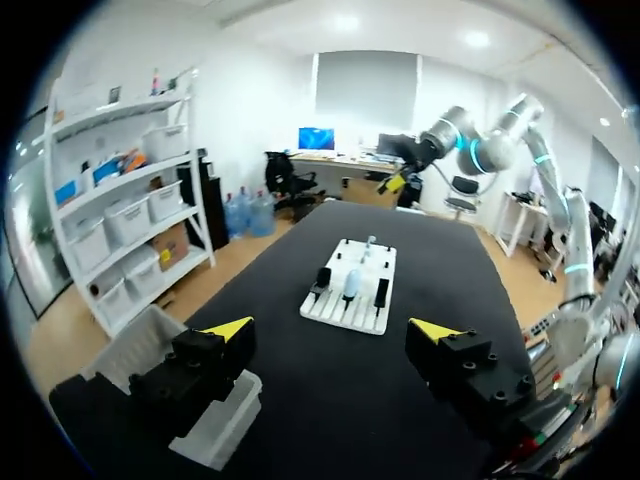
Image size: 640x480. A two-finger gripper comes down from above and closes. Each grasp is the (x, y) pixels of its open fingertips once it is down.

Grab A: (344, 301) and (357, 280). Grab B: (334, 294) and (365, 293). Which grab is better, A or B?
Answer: B

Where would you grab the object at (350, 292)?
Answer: [[339, 287], [362, 293]]

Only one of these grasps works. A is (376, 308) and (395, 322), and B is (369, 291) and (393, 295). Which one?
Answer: B

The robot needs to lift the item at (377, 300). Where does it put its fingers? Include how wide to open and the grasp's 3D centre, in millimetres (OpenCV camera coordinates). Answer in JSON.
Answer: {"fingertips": [[369, 299], [390, 302]], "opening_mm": 40, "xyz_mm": [95, 109, 386]}

